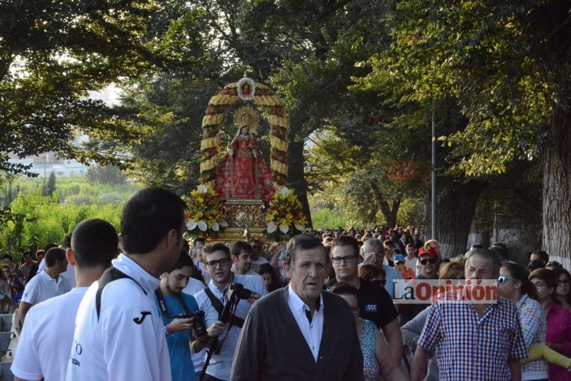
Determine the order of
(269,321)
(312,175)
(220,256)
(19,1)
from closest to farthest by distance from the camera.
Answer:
(269,321), (220,256), (19,1), (312,175)

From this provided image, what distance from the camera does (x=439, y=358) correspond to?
6.24 m

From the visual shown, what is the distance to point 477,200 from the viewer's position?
105ft

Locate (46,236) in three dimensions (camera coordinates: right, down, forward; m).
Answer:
(-8.84, 1.69, 33.28)

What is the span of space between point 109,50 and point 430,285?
13266mm

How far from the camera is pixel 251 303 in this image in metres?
7.13

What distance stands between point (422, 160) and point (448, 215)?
2.12 meters

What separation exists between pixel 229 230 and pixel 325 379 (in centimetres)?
1804

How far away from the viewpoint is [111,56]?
21453 millimetres

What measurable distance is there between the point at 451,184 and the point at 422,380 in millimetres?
22448

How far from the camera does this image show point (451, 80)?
744 inches

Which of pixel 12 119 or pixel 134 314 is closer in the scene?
pixel 134 314

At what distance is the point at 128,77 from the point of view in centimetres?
2327

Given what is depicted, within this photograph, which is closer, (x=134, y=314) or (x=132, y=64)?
(x=134, y=314)

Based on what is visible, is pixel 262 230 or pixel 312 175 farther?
pixel 312 175

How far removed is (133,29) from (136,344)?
19.0 m

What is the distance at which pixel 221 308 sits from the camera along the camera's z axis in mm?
7180

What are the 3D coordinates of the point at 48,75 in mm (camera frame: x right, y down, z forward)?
(-5616, -2723, 21344)

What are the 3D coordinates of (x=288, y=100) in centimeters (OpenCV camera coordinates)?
(9, -323, 3244)

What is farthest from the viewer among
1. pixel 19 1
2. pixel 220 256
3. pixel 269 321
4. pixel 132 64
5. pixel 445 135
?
pixel 445 135

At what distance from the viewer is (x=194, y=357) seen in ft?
24.2

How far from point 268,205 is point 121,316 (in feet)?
67.4

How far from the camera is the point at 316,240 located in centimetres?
512
